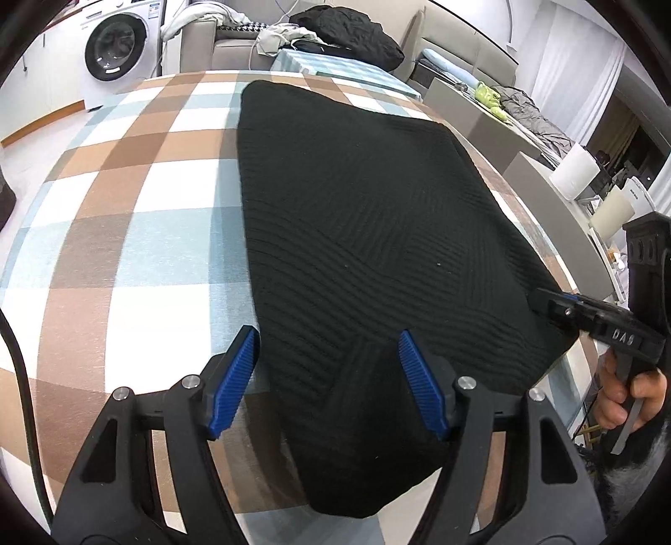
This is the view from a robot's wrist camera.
Q1. Given 2 in, is the spot at <206, 280> nearer the camera than that? (yes/no)
A1. no

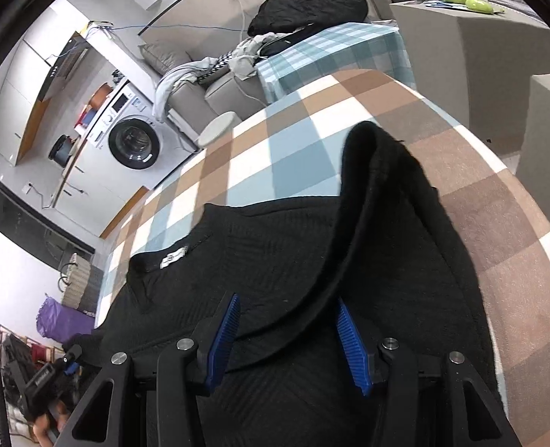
Q2. Given 10 in, is the spot at <429, 217> nearer the camera than that? (yes/no)
A2. yes

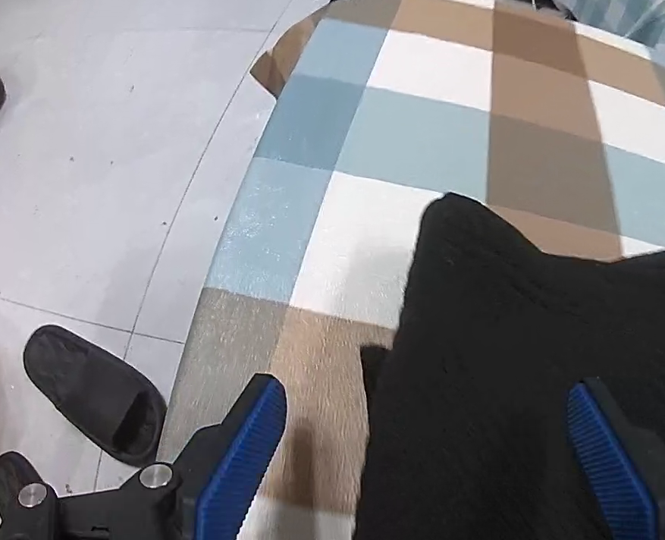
Q3. Given 20 in, is the spot at <628, 249> nearer the camera than that? (yes/no)
A3. yes

